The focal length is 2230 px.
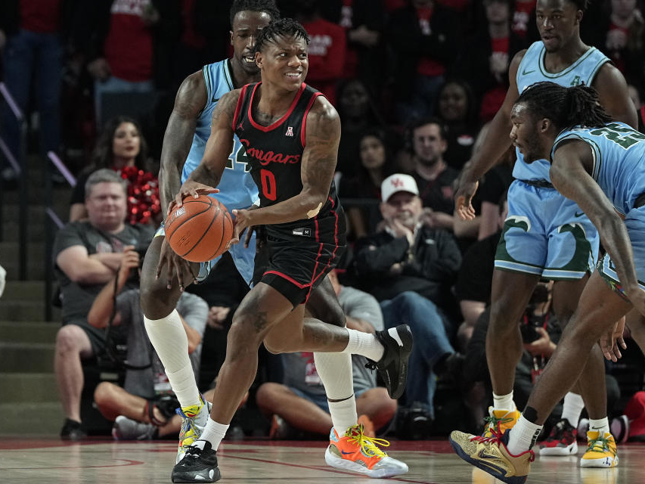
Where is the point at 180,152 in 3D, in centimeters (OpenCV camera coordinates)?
(-66, -42, 1034)

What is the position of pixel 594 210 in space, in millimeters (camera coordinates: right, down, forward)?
(1006, -116, 8232)

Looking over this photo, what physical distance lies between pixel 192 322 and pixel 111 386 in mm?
688

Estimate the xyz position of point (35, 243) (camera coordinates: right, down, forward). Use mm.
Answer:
(-2521, 10, 19565)

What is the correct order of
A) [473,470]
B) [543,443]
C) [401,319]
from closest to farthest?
[473,470] < [543,443] < [401,319]

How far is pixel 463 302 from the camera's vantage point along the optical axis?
1484cm

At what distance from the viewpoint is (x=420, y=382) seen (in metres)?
14.6

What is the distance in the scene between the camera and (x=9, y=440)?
13.7m

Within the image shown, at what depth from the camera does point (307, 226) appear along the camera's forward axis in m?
9.46

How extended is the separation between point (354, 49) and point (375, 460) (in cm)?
1140

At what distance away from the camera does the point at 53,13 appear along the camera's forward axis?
20300mm

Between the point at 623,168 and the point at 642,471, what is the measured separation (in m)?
1.81

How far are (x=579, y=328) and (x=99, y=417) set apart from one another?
6404mm

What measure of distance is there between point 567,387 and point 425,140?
8.42 m

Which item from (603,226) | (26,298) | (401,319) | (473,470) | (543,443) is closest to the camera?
(603,226)

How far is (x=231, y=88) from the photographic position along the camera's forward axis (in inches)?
418

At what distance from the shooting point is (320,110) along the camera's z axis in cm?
922

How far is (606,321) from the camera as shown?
886cm

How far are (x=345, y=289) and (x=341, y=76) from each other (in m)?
5.44

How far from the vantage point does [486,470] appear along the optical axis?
894cm

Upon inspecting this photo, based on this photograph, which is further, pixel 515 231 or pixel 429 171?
pixel 429 171

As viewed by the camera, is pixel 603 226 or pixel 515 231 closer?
pixel 603 226

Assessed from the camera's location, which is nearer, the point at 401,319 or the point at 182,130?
the point at 182,130
